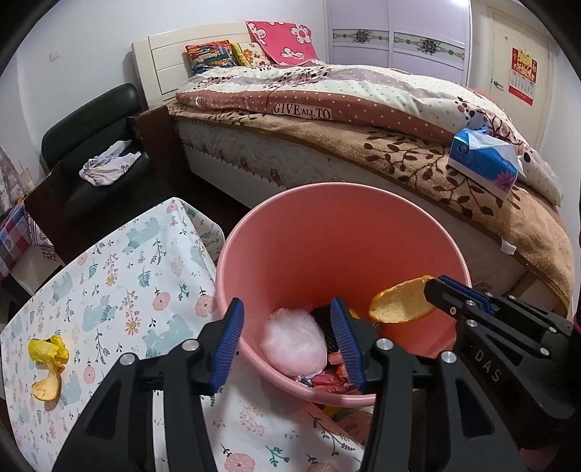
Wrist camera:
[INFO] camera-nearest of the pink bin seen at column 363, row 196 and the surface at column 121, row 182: pink bin seen at column 363, row 196
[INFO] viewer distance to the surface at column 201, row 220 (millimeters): 380
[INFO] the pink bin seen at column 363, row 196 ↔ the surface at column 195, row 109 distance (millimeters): 947
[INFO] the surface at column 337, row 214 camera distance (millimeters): 261
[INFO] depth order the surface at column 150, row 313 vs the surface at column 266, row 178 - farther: surface at column 266, row 178
